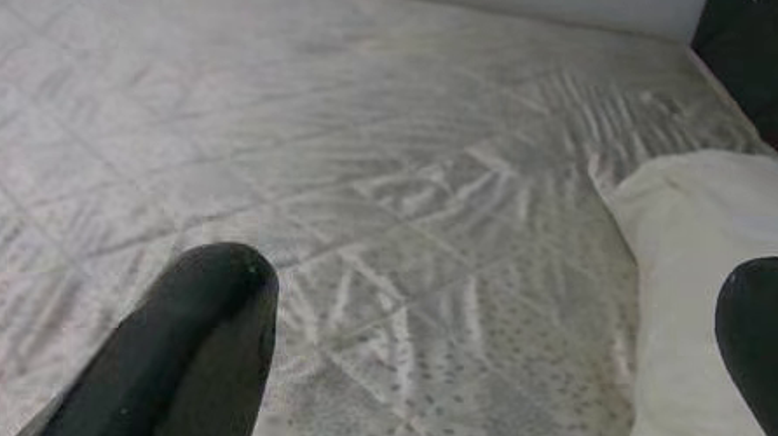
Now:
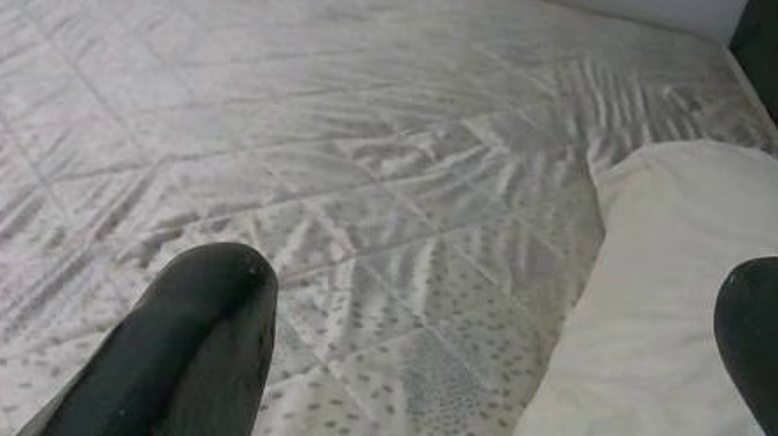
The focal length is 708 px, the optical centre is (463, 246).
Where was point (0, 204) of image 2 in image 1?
[36, 292]
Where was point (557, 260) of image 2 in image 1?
[593, 284]
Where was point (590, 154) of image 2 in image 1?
[591, 169]
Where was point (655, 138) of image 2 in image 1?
[647, 147]
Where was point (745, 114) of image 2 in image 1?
[722, 114]
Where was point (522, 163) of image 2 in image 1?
[534, 186]
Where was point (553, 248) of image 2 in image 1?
[586, 272]
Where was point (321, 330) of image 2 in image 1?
[394, 386]
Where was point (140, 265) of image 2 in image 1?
hidden
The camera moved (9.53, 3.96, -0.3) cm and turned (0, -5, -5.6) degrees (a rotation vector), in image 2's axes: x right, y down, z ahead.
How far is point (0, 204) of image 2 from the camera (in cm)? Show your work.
In image 1: (36, 292)
Lens distortion: small
Corrected for the turn = (36, 292) rotated by (0, 5, 5.6) degrees = (114, 253)
Parallax in x = 114 - 0 = 114 px
Pixels from centre = 114 - 463 = -349 px
Depth = (focal length * move right - pixels from centre * move ahead) / parallax = (708 * 9.53 - (-349) * (-0.3)) / 114 = (6747.24 - 104.7) / 114 = 6642.54 / 114 = 58.3 cm
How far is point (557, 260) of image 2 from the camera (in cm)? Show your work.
In image 1: (593, 284)
Lens distortion: small
Corrected for the turn = (593, 284) rotated by (0, 5, 5.6) degrees = (654, 301)
Parallax in x = 654 - 557 = 97 px
Pixels from centre = 654 - 463 = 191 px
Depth = (focal length * move right - pixels from centre * move ahead) / parallax = (708 * 9.53 - 191 * (-0.3)) / 97 = (6747.24 - (-57.3)) / 97 = 6804.54 / 97 = 70.1 cm
